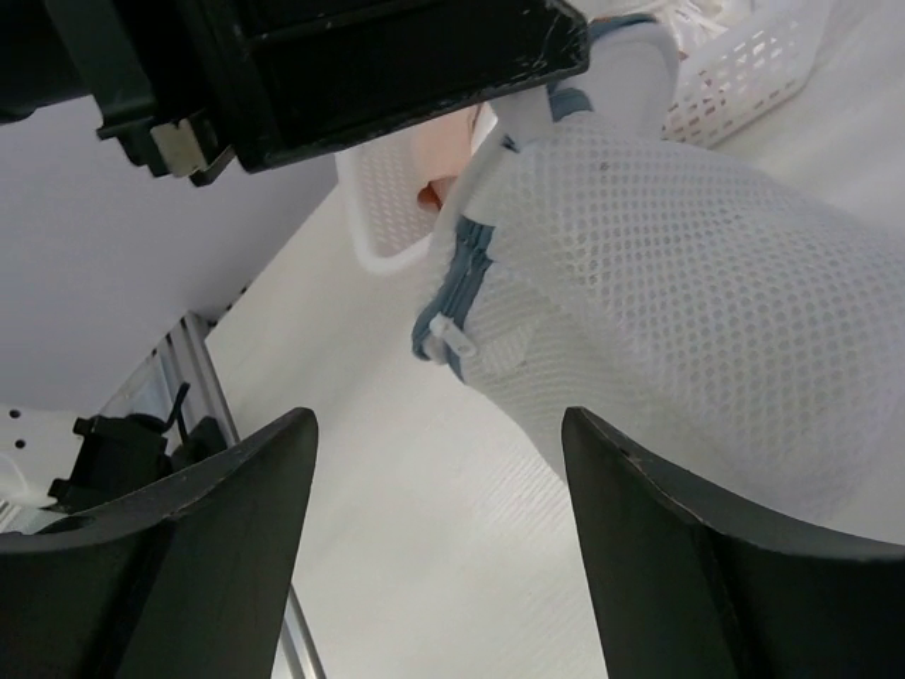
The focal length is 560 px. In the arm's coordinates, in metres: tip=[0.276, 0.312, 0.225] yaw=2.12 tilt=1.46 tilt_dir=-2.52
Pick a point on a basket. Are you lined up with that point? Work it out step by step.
Basket: at (750, 70)
Where the gripper would land, going straight down: (647, 558)
Offset right in the image ≈ 0.126 m
Offset up in the image ≈ 0.245 m
Image right, in the arm's axes = (cos(yaw), sin(yaw)) = (cos(2.12), sin(2.12)) = (-0.522, 0.853)
Image up, in the arm's axes = (-sin(yaw), cos(yaw)) = (-0.853, -0.522)
Move = offset right × image right + offset up × image up = 0.126 × (-0.522, 0.853) + 0.245 × (-0.853, -0.522) = (-0.275, -0.020) m
New position = tip + move = (0.276, 0.312) + (-0.275, -0.020) = (0.001, 0.292) m
Length of the move = √((-0.275)² + (-0.020)²) = 0.276 m
Lined up (within 0.02 m)? 0.276 ≥ 0.02, so no
